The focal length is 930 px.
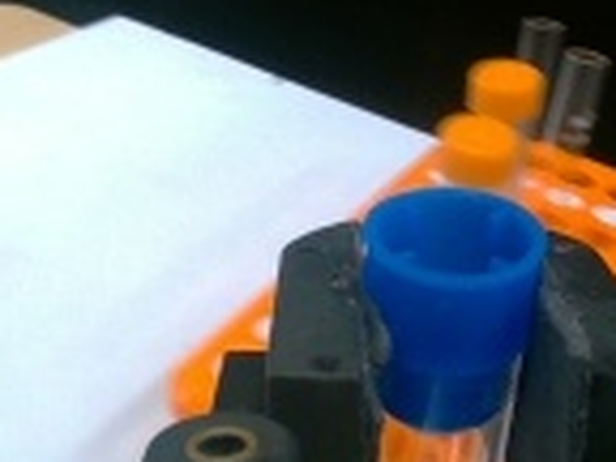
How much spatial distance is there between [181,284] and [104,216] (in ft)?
0.198

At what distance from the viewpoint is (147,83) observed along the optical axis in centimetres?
54.4

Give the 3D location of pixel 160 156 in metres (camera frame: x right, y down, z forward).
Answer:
(-0.074, -0.037, 0.478)

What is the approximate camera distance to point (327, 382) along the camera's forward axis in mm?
77

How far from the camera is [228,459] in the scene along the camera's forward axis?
0.231 feet

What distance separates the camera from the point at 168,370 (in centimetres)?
34.4

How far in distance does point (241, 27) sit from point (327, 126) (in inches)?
34.75

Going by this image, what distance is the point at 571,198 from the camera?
1.311ft

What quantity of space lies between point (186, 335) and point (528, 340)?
10.99 inches

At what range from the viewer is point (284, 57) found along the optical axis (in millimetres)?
1347

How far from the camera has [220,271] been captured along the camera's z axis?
40.0 cm

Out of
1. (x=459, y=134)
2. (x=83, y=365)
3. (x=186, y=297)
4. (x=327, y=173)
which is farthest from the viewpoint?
(x=327, y=173)

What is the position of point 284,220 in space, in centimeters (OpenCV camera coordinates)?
(-1.1, -0.5, 44.3)

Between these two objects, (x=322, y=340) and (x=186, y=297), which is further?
(x=186, y=297)

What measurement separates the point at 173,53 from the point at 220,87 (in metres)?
0.052

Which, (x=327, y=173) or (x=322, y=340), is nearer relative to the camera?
(x=322, y=340)

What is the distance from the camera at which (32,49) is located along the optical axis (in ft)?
1.844

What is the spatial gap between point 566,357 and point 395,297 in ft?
0.059

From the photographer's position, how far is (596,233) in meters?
0.376

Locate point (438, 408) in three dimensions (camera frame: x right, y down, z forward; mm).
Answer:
(14, 18, 95)

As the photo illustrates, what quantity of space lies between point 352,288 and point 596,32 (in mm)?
1054

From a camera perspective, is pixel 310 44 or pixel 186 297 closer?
pixel 186 297

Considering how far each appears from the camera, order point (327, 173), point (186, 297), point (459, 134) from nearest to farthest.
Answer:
point (459, 134), point (186, 297), point (327, 173)
